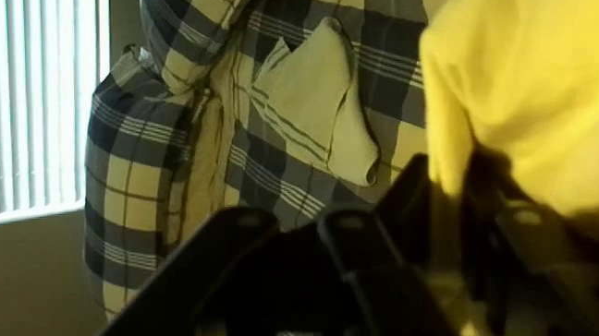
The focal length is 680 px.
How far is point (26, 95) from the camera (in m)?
1.713
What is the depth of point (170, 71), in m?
1.439
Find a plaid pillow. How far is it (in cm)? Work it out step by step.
Position in the image: (142, 116)
Edge pixels: (109, 308), (154, 72)
Apparent size = √((154 - 109)² + (308 - 72)²) = 240 px
True size ≈ 55.5 cm
Depth = focal length · true size / apparent size = 680 · 55.5 / 240 = 157.2 cm
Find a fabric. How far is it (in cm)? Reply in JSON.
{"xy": [307, 79], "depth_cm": 116.7}
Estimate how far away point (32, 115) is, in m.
1.740
